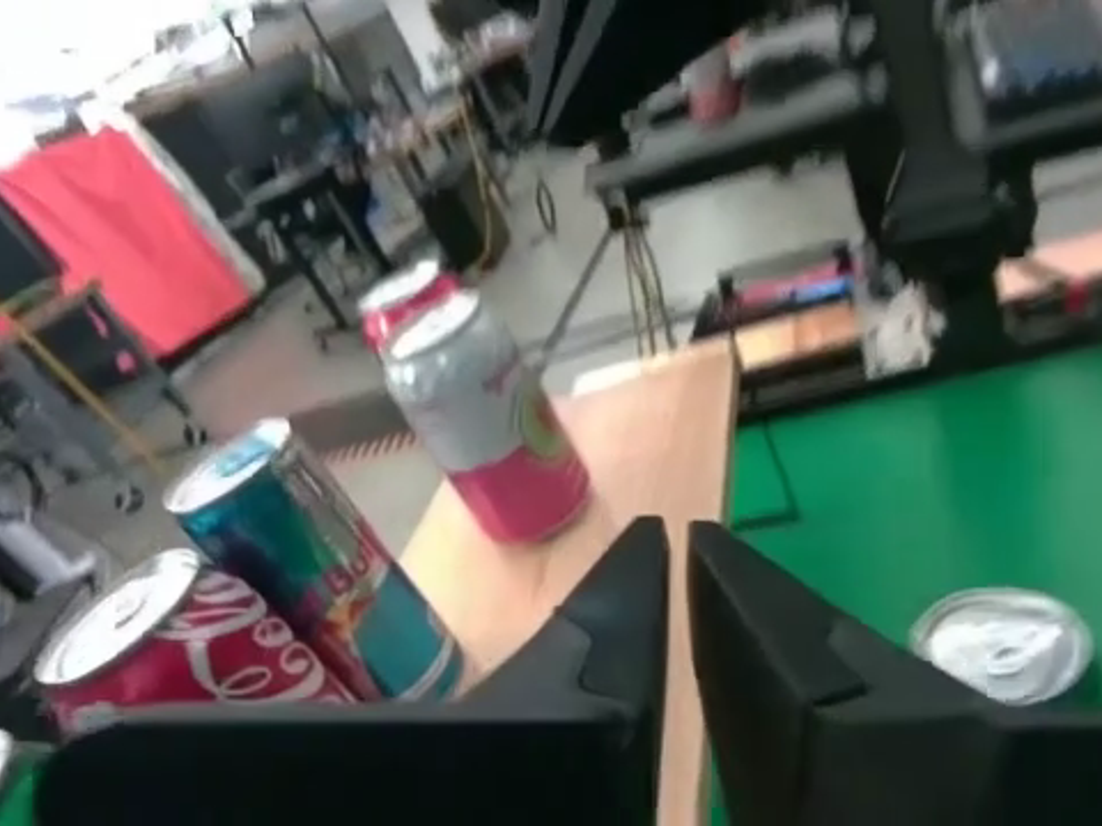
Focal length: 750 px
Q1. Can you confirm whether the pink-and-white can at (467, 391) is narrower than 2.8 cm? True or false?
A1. False.

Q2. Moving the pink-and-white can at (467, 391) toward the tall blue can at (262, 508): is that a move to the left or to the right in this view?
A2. left

